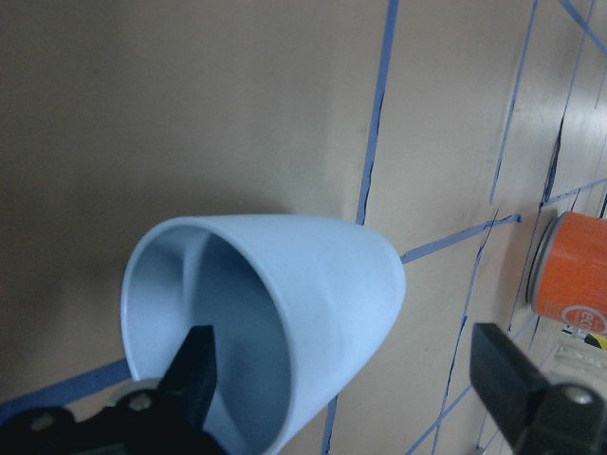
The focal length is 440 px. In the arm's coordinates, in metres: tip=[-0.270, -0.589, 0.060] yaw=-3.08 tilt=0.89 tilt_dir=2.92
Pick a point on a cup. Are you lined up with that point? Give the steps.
Cup: pixel (300, 294)
Spot straight below the gripper: (343, 333)
Error right in the picture ≈ -0.025 m
Error up in the picture ≈ 0.032 m
Picture right, in the arm's axes = (cos(yaw), sin(yaw)) = (cos(-3.08), sin(-3.08)) = (-0.998, -0.062)
Picture up, in the arm's axes = (-sin(yaw), cos(yaw)) = (0.062, -0.998)
Move = error right × picture right + error up × picture up = -0.025 × (-0.998, -0.062) + 0.032 × (0.062, -0.998) = (0.027, -0.030) m
New position = tip + move = (-0.270, -0.589) + (0.027, -0.030) = (-0.243, -0.619) m
Length of the move = √(0.027² + (-0.030)²) = 0.040 m
Lined up (within 0.02 m)? 0.040 ≥ 0.02, so no
